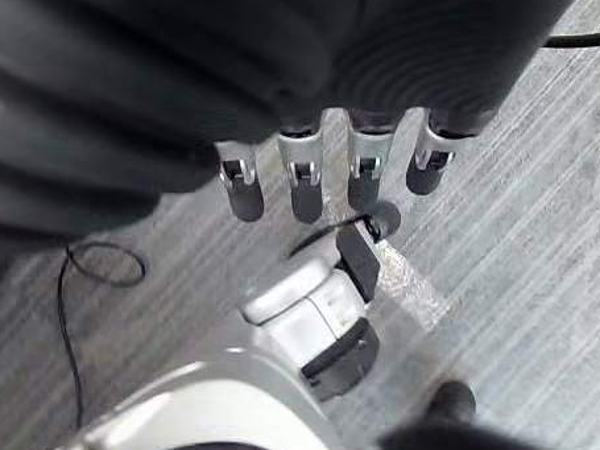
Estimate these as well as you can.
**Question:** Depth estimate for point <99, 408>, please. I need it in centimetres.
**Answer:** about 57.7 centimetres

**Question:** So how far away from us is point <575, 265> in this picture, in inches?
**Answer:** about 21.0 inches

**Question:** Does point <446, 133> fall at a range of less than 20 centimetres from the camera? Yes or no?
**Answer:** yes

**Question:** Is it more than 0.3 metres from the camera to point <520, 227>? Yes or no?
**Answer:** yes

